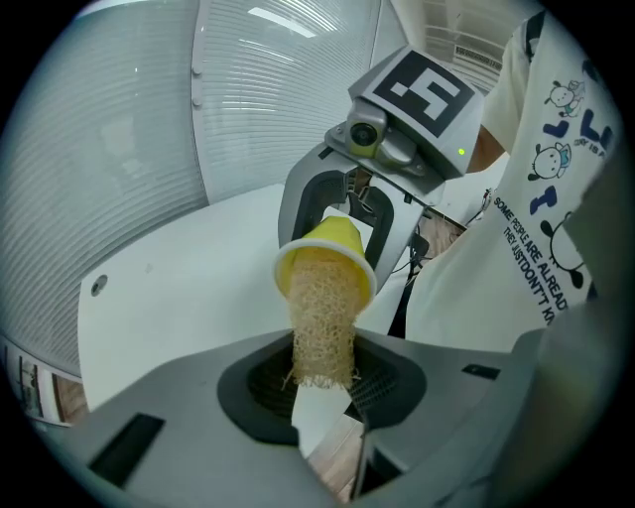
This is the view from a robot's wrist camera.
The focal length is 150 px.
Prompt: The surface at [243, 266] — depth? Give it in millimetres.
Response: About 274 millimetres from the camera.

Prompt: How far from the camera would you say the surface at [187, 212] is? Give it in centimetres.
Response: It's 41.2 centimetres away.

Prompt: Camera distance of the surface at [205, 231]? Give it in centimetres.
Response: I'd estimate 32.8 centimetres.

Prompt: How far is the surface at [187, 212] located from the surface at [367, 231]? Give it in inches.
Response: Estimated: 23.7 inches.

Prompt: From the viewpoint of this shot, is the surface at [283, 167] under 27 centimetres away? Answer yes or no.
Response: No.

